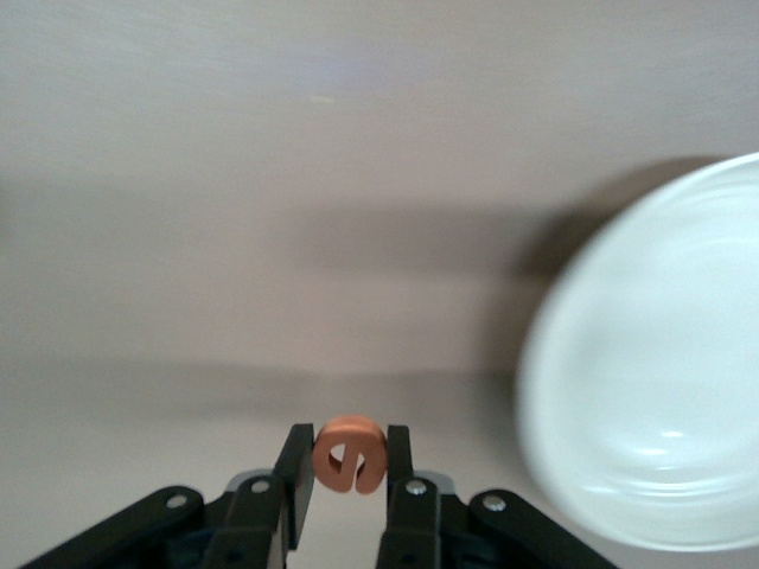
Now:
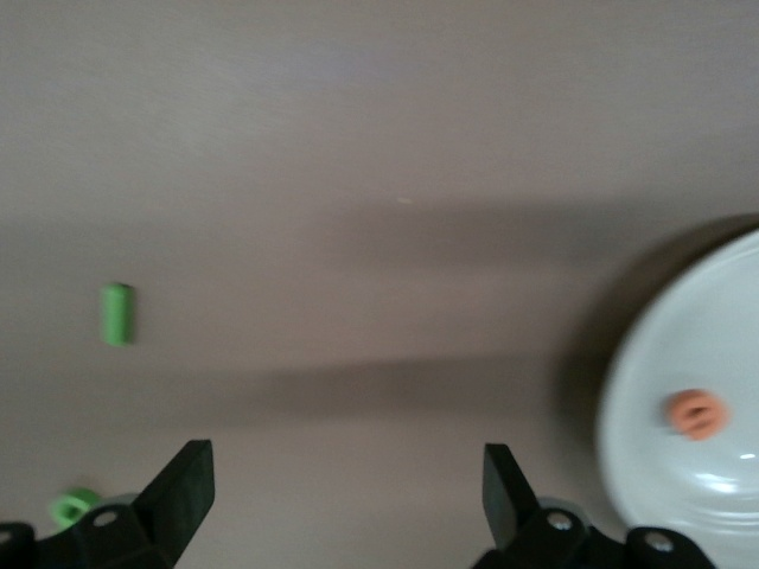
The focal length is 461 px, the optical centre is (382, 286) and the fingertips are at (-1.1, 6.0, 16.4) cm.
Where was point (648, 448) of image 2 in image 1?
[572, 434]
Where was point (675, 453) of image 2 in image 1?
[599, 435]
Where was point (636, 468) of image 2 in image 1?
[559, 452]
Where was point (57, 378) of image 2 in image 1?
out of view
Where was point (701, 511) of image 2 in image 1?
[621, 481]
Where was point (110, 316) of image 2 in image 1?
out of view
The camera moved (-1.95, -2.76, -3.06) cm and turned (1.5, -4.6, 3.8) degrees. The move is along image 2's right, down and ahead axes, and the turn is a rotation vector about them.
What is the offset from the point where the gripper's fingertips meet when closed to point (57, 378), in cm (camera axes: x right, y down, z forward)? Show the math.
Same point in image 1: out of view, so can't triangulate
Depth ≈ 24.7 cm
Right of the camera ≈ -17.7 cm
Down from the camera ≈ 5.0 cm
Offset = (right, down, depth) - fingertips = (-17.7, 5.0, 24.7) - (-1.1, 6.0, 16.4) = (-16.6, -1.0, 8.3) cm
If I closed now, would that point be between the fingertips? no
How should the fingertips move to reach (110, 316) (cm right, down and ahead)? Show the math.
Same point in image 1: out of view, so can't triangulate
Depth ≈ 22.8 cm
Right of the camera = (x - centre x) · depth / focal length = (110 - 382) · 22.8 / 461 = -13.5 cm
Down from the camera = (y - centre y) · depth / focal length = (316 - 286) · 22.8 / 461 = 1.5 cm
Offset = (right, down, depth) - fingertips = (-13.5, 1.5, 22.8) - (-1.1, 6.0, 16.4) = (-12.4, -4.5, 6.4) cm
If I closed now, would that point be between the fingertips? no
